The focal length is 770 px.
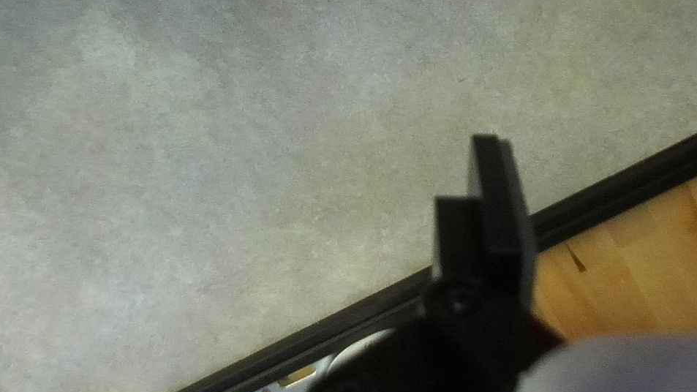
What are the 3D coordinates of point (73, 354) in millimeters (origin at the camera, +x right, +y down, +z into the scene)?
(-175, 100, 515)

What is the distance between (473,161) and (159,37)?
317 mm

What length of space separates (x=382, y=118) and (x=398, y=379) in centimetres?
34.3

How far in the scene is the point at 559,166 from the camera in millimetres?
453

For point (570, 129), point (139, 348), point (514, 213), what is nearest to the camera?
point (514, 213)

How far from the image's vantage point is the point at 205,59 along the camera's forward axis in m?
0.420

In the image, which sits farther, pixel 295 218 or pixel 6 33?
pixel 295 218

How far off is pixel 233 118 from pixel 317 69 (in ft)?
0.182

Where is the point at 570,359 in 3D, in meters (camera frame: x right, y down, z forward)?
(0.022, 0.016, 0.078)

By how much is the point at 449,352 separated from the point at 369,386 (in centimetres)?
1.1

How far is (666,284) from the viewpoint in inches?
19.74

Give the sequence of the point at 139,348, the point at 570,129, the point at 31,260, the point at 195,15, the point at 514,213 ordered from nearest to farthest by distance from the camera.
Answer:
the point at 514,213
the point at 195,15
the point at 570,129
the point at 31,260
the point at 139,348

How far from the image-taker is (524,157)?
45.0 cm

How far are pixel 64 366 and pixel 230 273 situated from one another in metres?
0.130

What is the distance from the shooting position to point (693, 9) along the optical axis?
1.337 feet

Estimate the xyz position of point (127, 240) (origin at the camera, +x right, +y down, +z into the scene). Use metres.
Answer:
(-0.132, 0.026, 0.475)

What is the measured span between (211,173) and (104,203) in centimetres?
6.6

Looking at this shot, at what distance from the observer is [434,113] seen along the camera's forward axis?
43.6 centimetres

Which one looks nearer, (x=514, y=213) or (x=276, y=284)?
(x=514, y=213)

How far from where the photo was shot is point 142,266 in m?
0.484

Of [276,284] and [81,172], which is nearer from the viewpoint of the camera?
[81,172]

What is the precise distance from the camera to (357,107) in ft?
1.425

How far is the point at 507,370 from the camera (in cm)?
9.4
